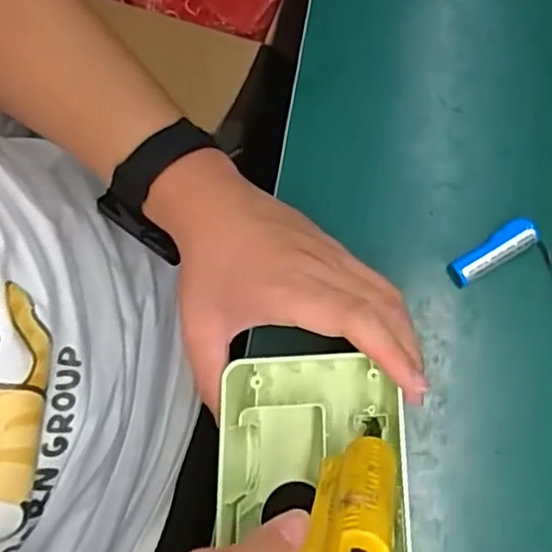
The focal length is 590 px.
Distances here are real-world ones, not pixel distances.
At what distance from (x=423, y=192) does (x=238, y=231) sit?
14.3 centimetres

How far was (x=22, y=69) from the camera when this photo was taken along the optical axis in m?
0.40

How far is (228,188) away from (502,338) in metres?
0.21

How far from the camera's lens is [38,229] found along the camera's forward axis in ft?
1.35

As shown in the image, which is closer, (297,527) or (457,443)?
(297,527)

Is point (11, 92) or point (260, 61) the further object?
point (260, 61)

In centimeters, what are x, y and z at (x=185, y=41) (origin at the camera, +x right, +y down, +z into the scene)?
(-14.0, -36.3, 89.6)

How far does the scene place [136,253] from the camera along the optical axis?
48.9 centimetres

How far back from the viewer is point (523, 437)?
39.4 cm

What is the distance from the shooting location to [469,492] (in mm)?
395

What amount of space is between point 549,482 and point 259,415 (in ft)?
0.62

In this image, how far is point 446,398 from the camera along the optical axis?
0.40 m

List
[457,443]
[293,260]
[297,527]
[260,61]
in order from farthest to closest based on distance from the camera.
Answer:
[260,61]
[457,443]
[293,260]
[297,527]

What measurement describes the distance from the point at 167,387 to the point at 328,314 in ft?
0.71

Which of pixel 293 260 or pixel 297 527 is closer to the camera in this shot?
pixel 297 527

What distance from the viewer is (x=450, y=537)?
1.286 ft

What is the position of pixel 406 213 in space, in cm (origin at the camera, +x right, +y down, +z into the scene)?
(9.5, -4.5, 42.0)

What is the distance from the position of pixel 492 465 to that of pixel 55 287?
30.0cm

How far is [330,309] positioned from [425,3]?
28.4cm

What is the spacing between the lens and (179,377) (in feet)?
1.71

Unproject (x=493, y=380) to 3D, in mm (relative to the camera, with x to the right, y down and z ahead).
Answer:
(147, 69, 401)

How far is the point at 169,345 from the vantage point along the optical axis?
501 millimetres

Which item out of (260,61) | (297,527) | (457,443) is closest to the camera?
(297,527)
